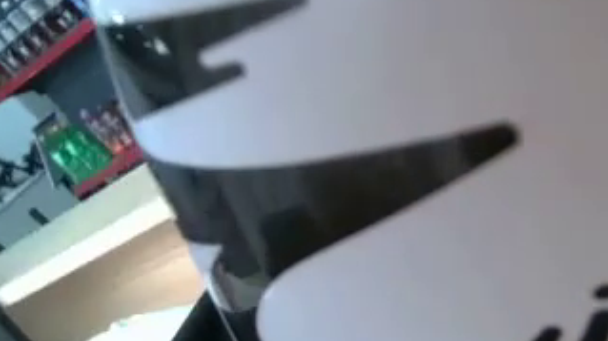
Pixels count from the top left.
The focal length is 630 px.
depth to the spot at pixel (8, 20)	205 centimetres
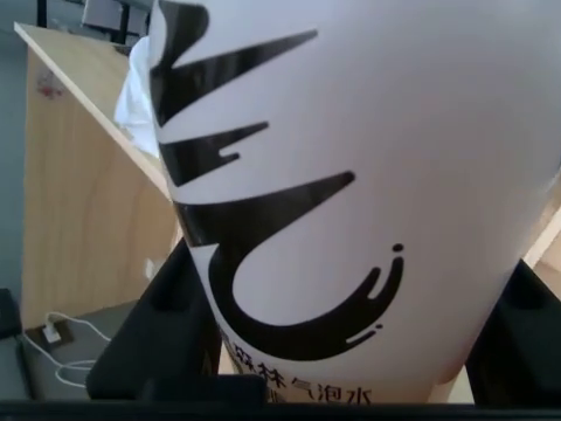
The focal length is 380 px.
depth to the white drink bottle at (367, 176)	5 centimetres
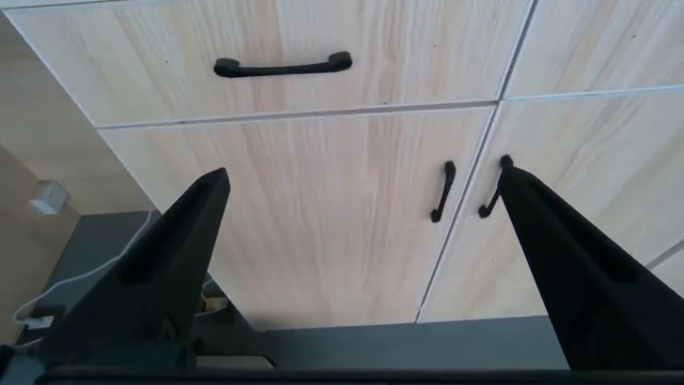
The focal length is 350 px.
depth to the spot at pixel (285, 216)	56 centimetres
